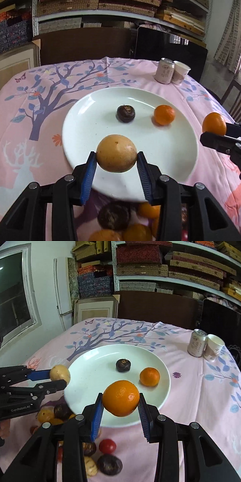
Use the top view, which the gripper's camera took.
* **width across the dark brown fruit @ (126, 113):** 0.04 m
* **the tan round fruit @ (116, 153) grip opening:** 0.04 m
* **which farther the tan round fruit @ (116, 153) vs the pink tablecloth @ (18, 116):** the pink tablecloth
